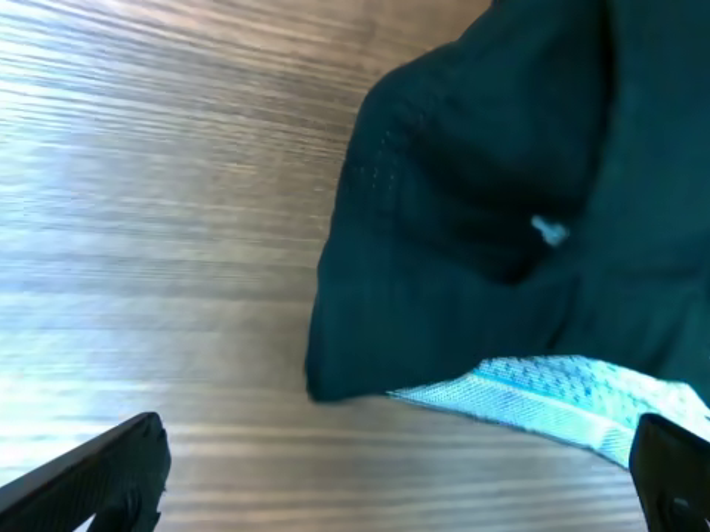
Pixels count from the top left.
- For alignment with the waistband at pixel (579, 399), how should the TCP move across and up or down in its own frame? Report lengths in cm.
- Right 8.8 centimeters, down 9.3 centimeters.
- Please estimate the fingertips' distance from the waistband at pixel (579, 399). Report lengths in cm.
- About 17.2 centimeters.
